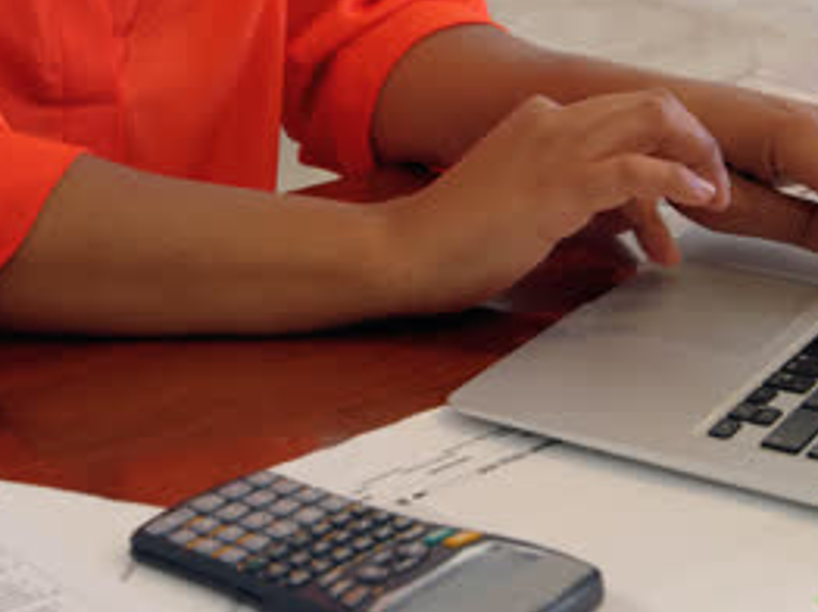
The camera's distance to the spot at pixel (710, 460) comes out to 36.3 inches.
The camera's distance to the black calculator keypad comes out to 33.9 inches.
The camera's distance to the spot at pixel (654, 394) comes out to 38.2 inches.
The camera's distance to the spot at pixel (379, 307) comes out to 41.1 inches.
